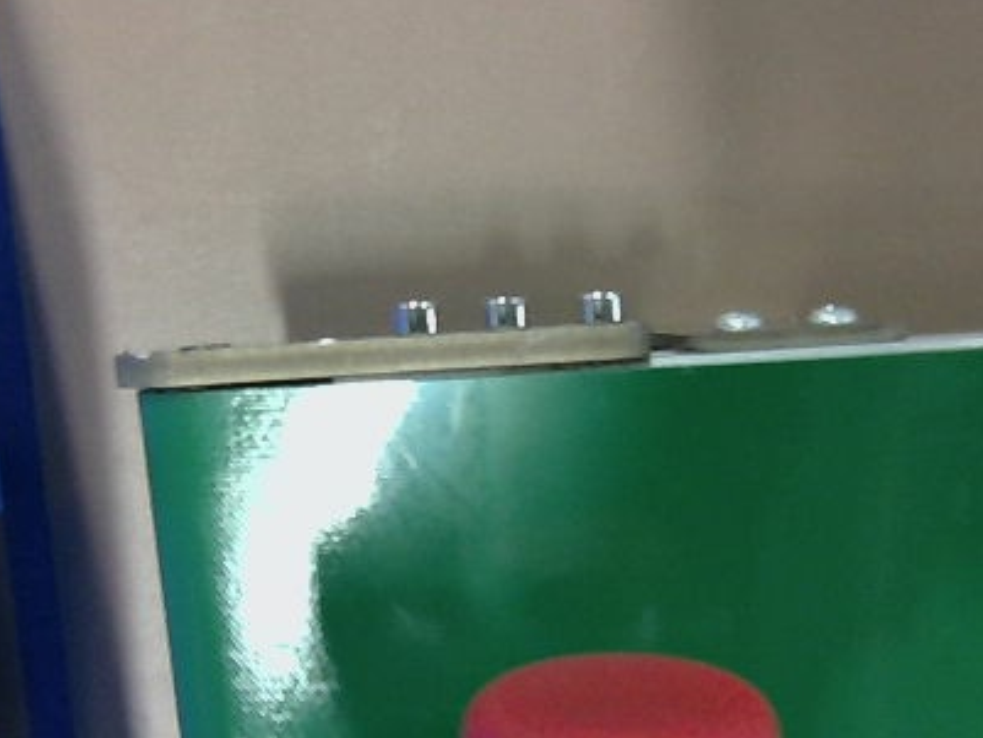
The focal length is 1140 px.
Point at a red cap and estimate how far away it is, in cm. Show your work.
Position in the image: (614, 726)
Opposite edges: (464, 729), (778, 729)
Size in the image = 778 - 464 = 314 px
Actual size ≈ 4.0 cm
Distance = focal length · actual size / size in the image = 1140 · 4.0 / 314 = 14.5 cm
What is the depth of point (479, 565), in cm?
17.6
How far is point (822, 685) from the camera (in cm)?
18.0
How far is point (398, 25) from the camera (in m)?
0.23
